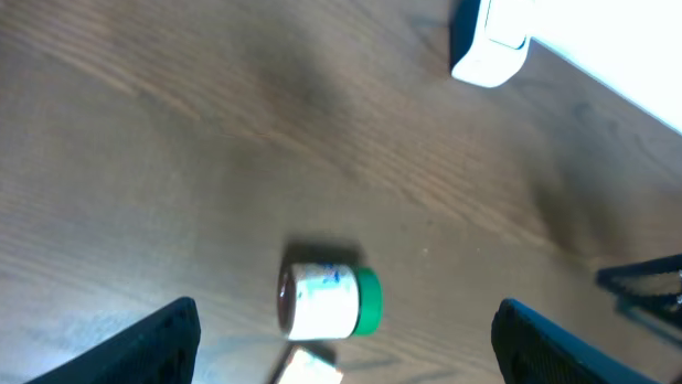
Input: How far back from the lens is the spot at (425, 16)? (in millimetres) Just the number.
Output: 502
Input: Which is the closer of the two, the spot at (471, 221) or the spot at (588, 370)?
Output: spot at (588, 370)
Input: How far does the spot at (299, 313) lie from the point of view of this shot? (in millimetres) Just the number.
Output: 302
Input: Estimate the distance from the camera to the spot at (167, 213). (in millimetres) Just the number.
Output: 332
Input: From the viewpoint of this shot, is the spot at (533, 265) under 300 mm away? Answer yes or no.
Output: No
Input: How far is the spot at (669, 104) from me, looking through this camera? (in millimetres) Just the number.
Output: 666
